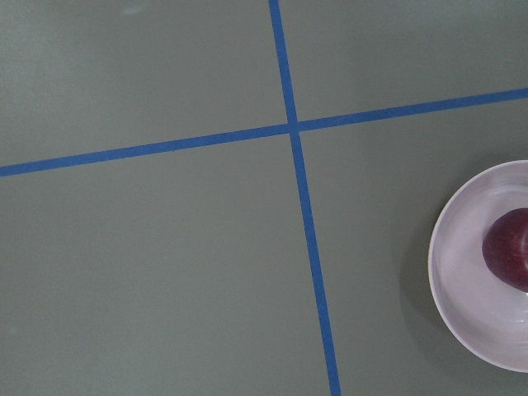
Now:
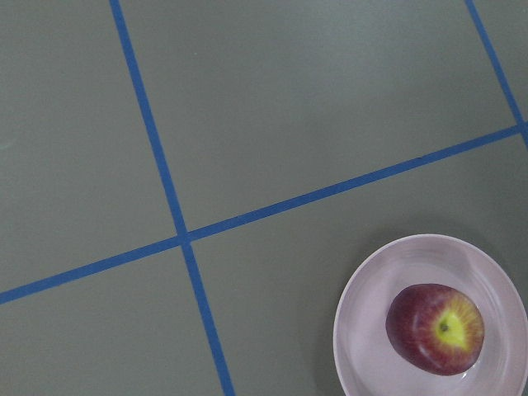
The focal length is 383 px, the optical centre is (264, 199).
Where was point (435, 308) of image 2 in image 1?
out of view
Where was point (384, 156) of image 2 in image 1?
[510, 77]
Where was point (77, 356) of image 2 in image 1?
[182, 219]
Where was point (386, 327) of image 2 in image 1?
[483, 245]
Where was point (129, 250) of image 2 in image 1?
[241, 130]
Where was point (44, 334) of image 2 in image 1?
[155, 194]
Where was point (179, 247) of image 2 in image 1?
[288, 135]
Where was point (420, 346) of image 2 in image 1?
[525, 260]
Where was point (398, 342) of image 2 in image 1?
[496, 258]
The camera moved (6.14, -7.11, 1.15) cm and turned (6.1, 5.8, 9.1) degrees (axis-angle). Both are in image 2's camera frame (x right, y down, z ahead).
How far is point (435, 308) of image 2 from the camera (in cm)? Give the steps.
Same point in image 1: out of view, so can't triangulate
Depth by eye ≈ 33.5 cm
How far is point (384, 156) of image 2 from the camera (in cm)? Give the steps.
Same point in image 1: (510, 77)
Lens distortion: small
Corrected for the turn = (510, 77) rotated by (-6.1, -5.8, -9.1) degrees = (435, 95)
Parallax in y = 95 - 156 = -61 px
Pixels from centre = 95 - 199 = -104 px
Depth = (focal length * move down - pixels from centre * move ahead) / parallax = (383 * (-7.11) - (-104) * 1.15) / (-61) = (-2723.13 - (-119.6)) / (-61) = -2603.53 / (-61) = 42.7 cm
